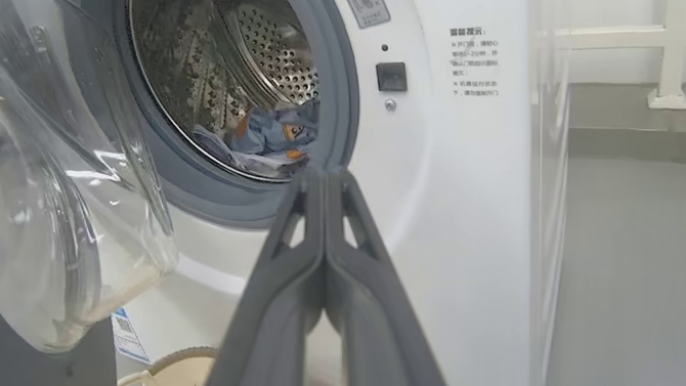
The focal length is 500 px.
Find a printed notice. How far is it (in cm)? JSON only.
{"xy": [475, 47], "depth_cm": 32.5}
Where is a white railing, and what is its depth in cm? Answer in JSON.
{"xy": [675, 35], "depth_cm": 108.6}
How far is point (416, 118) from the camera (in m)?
0.386
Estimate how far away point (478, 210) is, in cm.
37.5
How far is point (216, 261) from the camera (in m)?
0.582
